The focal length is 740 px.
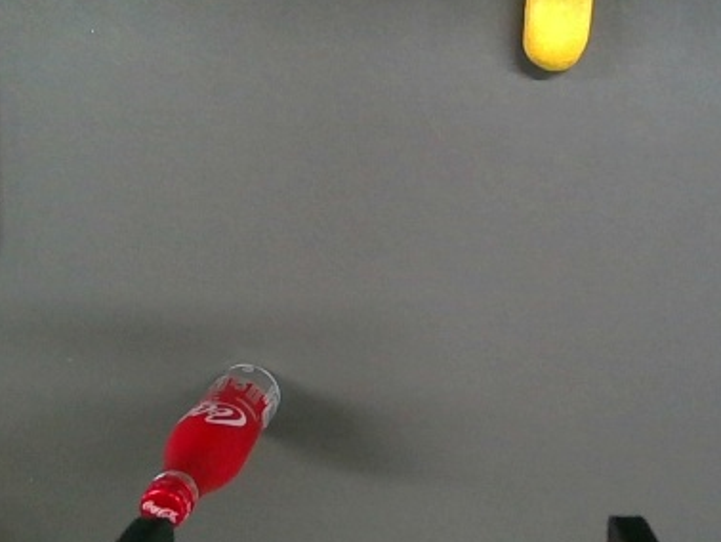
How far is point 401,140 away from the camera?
22.07 inches

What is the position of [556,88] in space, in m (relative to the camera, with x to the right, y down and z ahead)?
(0.147, -0.137, 0.543)

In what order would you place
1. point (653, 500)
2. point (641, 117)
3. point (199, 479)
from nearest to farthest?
point (199, 479) < point (641, 117) < point (653, 500)

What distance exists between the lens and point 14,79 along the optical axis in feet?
1.898

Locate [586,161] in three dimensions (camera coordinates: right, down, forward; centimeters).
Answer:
(17.4, -8.4, 55.1)

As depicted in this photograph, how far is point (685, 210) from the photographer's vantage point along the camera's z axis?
55.1 cm

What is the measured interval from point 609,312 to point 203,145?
0.342m

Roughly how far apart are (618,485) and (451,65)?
36.9 cm

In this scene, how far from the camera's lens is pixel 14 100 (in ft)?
1.908

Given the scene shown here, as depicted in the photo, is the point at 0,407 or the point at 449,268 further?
the point at 0,407

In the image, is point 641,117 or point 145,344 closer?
point 641,117

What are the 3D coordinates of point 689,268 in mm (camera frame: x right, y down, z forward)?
(260, -2, 559)

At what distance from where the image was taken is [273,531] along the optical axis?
63.3 centimetres

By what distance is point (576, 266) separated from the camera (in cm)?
56.7

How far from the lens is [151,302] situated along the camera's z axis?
603 mm

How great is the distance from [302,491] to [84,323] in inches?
8.83

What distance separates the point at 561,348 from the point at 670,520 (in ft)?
0.598

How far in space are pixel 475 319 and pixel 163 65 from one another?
30.7 centimetres

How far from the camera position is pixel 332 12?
21.54 inches

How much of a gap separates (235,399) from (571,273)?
0.272 metres

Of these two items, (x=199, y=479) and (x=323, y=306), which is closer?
(x=199, y=479)

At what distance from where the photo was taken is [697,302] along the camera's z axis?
0.563 metres

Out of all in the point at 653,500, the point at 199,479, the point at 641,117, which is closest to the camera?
the point at 199,479
